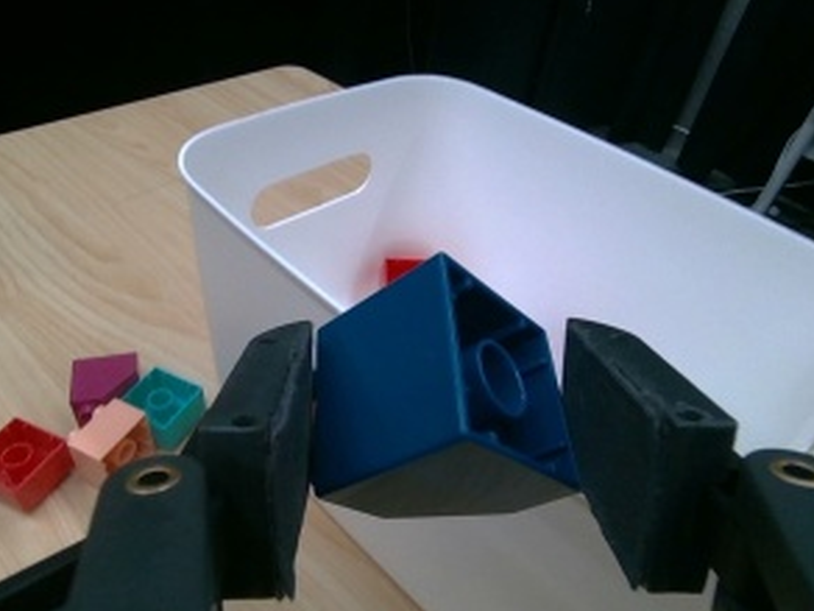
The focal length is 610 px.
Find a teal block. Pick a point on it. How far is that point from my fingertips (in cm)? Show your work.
Where the fingertips would meet: at (437, 359), depth ≈ 11.2 cm
Teal block: at (171, 400), depth ≈ 31.1 cm
Forward = object depth - fingertip depth = 31.1 - 11.2 = 19.9 cm
Right of the fingertips ≈ -12.1 cm
Down from the fingertips ≈ 3.3 cm
Straight-line distance = sqrt(forward^2 + right^2 + down^2) = sqrt(19.9^2 + (-12.1)^2 + 3.3^2) = 23.5 cm
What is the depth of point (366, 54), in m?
1.63
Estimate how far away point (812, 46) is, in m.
1.73
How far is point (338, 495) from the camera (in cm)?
9.0
